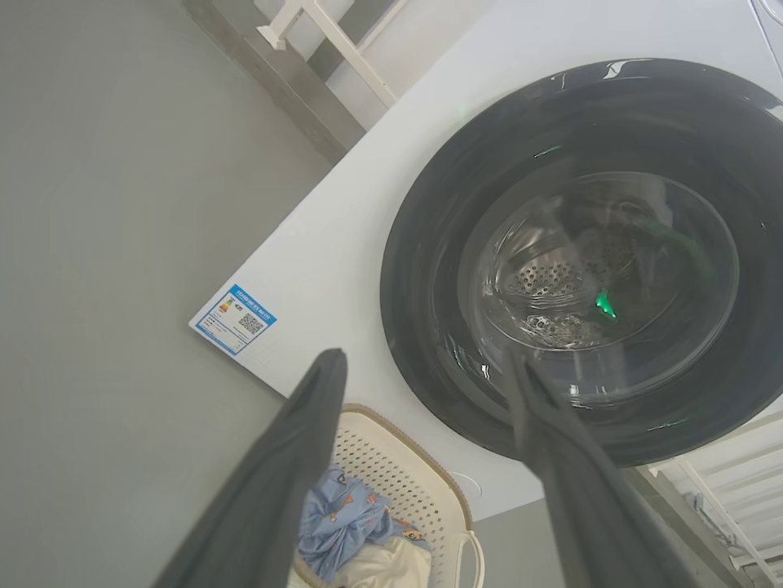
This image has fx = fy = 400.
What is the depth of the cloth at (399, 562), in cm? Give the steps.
Real size ≈ 11.2 cm
Opposite edges: (347, 562), (431, 562)
Size in pixels = 431 - 347 = 84 px
Distance = focal length · real size / size in pixels = 400 · 11.2 / 84 = 53.3 cm
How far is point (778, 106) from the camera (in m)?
0.32
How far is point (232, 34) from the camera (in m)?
1.03
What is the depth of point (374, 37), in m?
1.11
